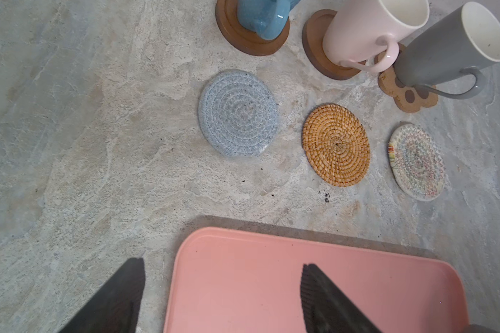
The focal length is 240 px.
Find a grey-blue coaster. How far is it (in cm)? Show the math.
Pixel: (237, 106)
Edge pixels: (238, 70), (238, 155)
Size in pixels = 155 − 70 = 85 px
Real size ≈ 10.4 cm
Depth = focal length × real size / size in pixels = 240 × 10.4 / 85 = 29.4 cm
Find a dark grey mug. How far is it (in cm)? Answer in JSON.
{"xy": [464, 44], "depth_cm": 30.0}
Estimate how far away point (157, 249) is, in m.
0.243
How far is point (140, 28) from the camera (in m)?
0.299
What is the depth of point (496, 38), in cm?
32.5
